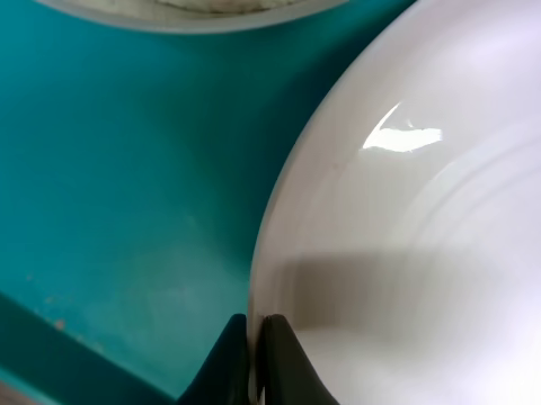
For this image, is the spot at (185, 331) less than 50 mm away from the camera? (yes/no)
no
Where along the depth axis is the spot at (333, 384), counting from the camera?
The spot at (333, 384) is at a depth of 110 mm.
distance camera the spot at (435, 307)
Seen from the camera, the spot at (435, 307) lies at a depth of 111 mm.
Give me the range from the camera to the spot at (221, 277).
The range from the camera to the spot at (221, 277) is 115 mm.
